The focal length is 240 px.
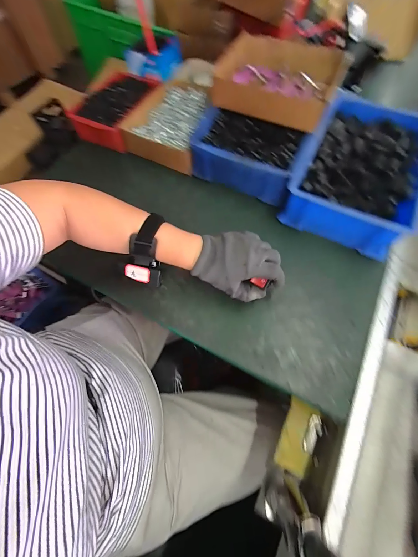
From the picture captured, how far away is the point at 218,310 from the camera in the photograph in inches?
15.32

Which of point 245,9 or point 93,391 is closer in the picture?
point 93,391

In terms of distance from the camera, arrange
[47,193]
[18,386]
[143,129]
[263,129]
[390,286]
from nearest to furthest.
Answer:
[18,386], [47,193], [390,286], [263,129], [143,129]

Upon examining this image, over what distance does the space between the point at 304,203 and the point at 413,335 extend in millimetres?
309

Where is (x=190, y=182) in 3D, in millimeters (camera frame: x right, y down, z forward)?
(-38, -199, 508)

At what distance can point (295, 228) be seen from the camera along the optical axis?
45.6cm

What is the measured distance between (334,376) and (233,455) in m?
0.242

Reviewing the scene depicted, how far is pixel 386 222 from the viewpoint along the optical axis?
361 mm

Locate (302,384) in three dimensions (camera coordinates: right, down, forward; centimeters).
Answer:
(13.1, 14.9, 34.4)

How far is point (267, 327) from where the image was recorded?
1.234 feet

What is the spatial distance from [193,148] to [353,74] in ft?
1.546

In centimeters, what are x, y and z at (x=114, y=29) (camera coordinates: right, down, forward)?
(-31.4, -83.1, 81.6)

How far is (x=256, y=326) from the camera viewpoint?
37.6 cm

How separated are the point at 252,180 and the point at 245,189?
35 mm

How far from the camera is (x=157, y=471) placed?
15.78 inches

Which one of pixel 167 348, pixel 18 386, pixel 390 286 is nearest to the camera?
pixel 18 386

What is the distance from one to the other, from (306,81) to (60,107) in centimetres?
69.6

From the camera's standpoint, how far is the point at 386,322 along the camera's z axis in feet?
1.282

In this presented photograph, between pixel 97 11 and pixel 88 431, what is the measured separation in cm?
117.6

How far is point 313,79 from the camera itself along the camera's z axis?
0.485 meters

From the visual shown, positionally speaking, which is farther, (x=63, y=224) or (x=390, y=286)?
(x=390, y=286)

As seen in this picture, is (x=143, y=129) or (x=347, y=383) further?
(x=143, y=129)

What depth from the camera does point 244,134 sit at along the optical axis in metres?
0.492
